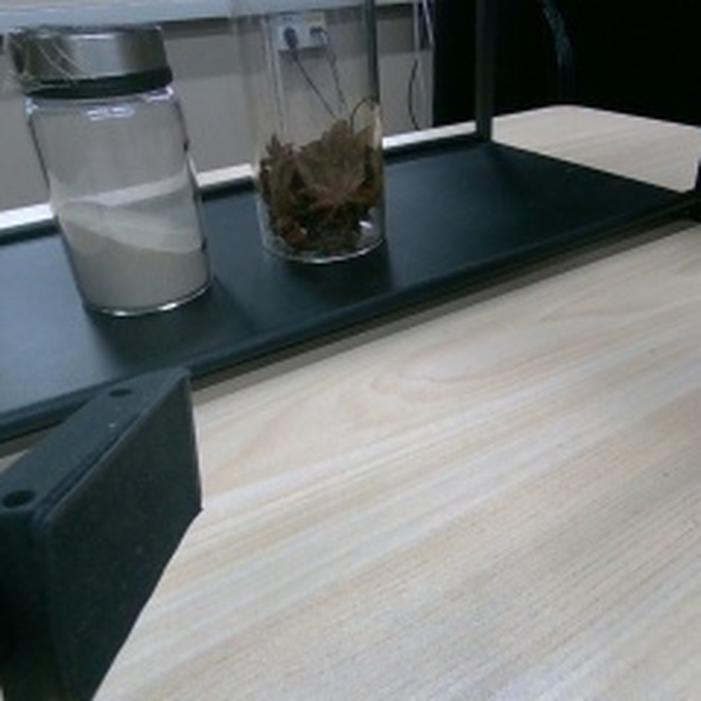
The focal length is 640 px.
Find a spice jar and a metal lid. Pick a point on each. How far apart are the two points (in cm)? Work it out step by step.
Spice jar: pixel (92, 74), depth ~ 22.1 cm
Metal lid: pixel (59, 54), depth ~ 21.7 cm
Offset across the image ~ 1.1 cm
Depth offset = 22.1 - 21.7 = 0.4 cm
Straight-line distance = sqrt(offset across the image**2 + depth offset**2) = sqrt(1.1**2 + 0.4**2) = 1.2 cm
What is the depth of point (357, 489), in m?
0.187
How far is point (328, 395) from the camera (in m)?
0.228
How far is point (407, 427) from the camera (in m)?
0.211
